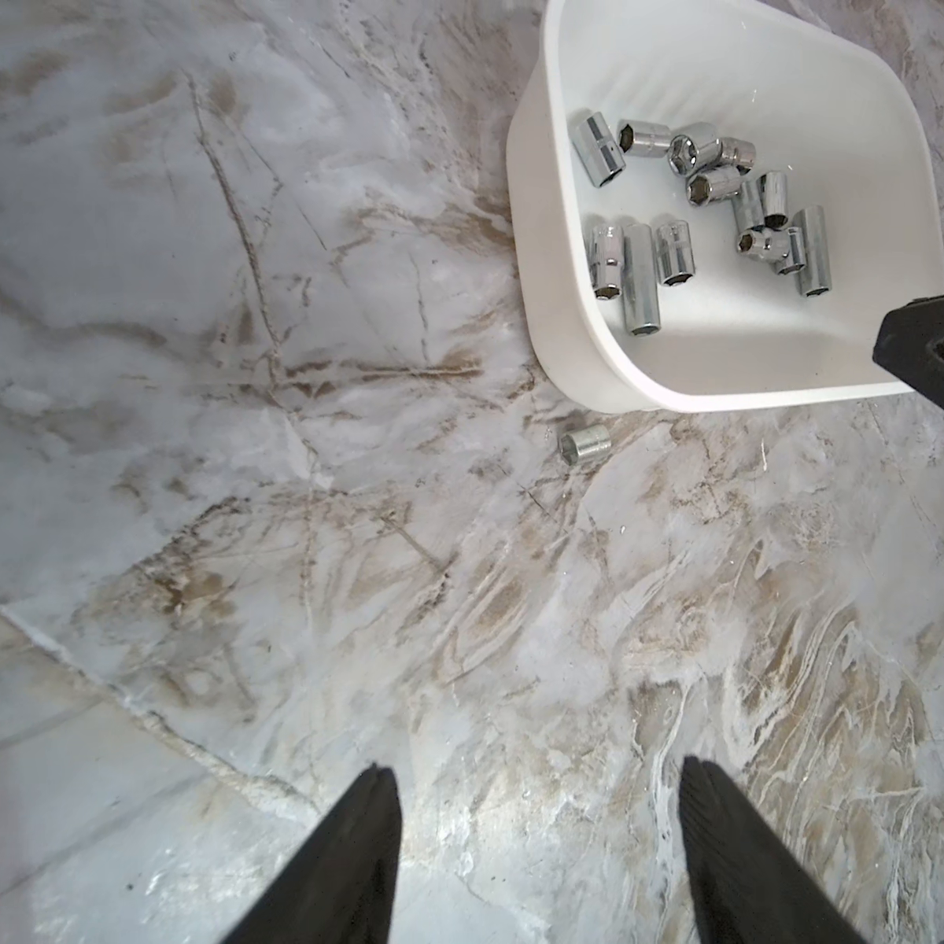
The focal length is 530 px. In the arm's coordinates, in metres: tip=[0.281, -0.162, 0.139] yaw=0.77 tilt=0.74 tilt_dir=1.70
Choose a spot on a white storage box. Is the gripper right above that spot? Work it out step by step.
White storage box: at (532, 270)
Spot straight below the gripper: (386, 663)
Gap right in the image: about 0.047 m
Gap up in the image: about 0.147 m
Image right, in the arm's axes = (cos(yaw), sin(yaw)) = (cos(0.77), sin(0.77)) = (0.718, 0.696)
Image up, in the arm's axes = (-sin(yaw), cos(yaw)) = (-0.696, 0.718)
Move = gap right * image right + gap up * image up = 0.047 * (0.718, 0.696) + 0.147 * (-0.696, 0.718) = (-0.069, 0.138) m
Target = tip + move = (0.281, -0.162) + (-0.069, 0.138) = (0.212, -0.024) m
Length of the move = sqrt((-0.069)^2 + 0.138^2) = 0.154 m
Lined up (within 0.02 m)? 0.154 >= 0.02, so no
